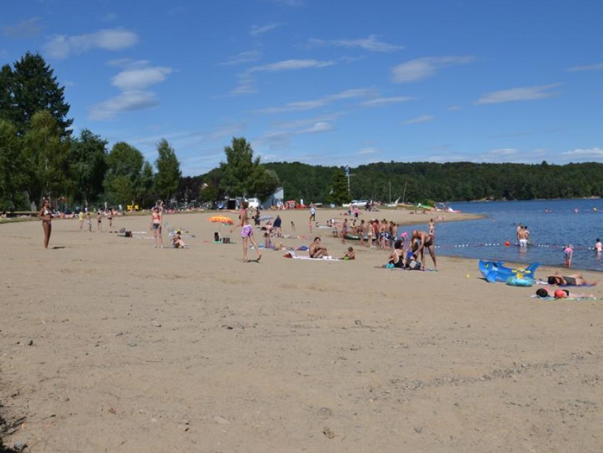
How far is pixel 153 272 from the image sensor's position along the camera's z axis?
43.3ft

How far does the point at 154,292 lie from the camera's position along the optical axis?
10112 mm

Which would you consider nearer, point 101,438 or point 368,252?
point 101,438

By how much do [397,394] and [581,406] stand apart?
1.60m

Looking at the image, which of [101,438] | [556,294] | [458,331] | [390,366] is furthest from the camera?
[556,294]

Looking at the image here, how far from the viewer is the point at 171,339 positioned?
6.87m

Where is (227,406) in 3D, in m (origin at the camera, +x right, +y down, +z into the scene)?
(-0.61, 1.47, 4.92)

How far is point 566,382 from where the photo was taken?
19.5 feet

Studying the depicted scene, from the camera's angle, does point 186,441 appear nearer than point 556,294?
Yes

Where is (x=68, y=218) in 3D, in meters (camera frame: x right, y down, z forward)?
(-19.37, -0.70, 50.11)

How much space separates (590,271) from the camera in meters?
19.6

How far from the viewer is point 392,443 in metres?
4.44

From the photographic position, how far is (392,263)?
17.0 m

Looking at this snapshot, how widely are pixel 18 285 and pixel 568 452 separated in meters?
8.80

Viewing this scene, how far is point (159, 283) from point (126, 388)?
20.4 feet

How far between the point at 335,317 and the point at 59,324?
366 cm

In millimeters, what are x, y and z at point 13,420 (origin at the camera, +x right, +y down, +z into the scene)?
(-2098, 1416, 4375)

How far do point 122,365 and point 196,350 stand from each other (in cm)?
91

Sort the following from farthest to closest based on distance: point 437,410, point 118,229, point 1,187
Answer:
point 1,187
point 118,229
point 437,410

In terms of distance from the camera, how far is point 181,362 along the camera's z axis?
236 inches

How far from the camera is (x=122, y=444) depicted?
4156mm

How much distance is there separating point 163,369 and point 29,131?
180 ft

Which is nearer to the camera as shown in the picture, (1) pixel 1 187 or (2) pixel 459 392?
(2) pixel 459 392
